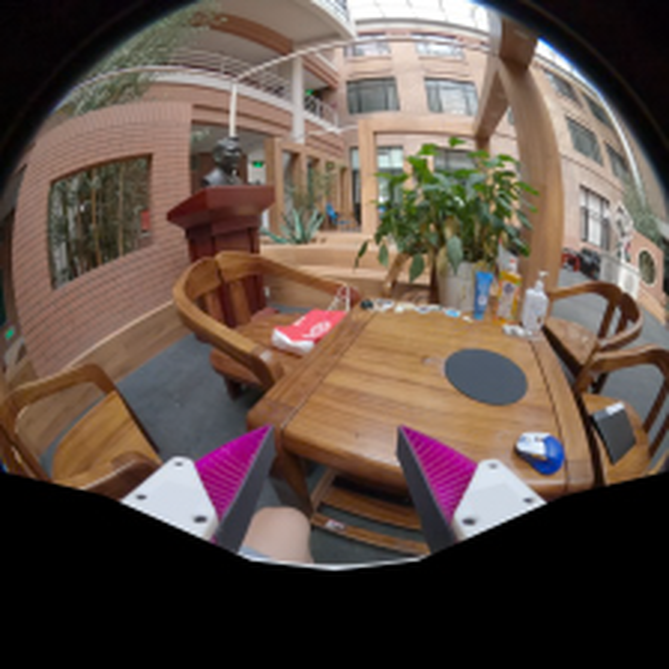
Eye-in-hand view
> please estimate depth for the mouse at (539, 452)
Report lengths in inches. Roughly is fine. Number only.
11
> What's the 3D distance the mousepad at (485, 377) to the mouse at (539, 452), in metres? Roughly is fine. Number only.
0.25
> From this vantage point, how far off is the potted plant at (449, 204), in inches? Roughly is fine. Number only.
40
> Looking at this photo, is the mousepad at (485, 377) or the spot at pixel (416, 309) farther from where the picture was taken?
spot at pixel (416, 309)
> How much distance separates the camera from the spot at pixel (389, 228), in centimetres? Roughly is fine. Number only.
129
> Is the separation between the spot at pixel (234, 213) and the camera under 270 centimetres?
yes
